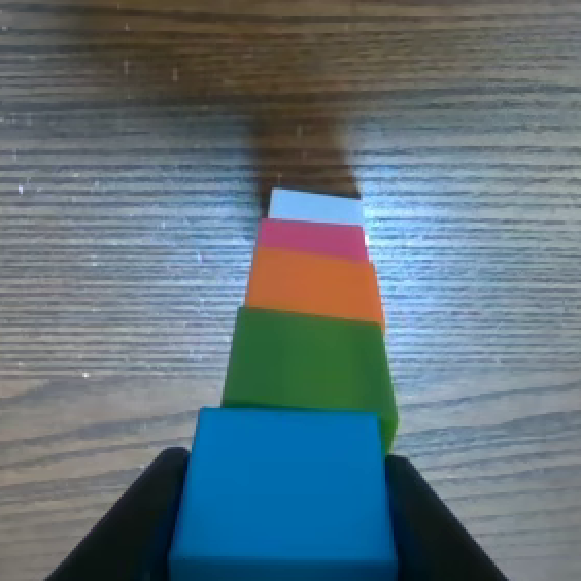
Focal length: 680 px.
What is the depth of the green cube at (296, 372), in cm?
10.5
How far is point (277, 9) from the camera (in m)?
0.169
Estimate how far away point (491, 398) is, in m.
0.219
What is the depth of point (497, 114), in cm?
17.9
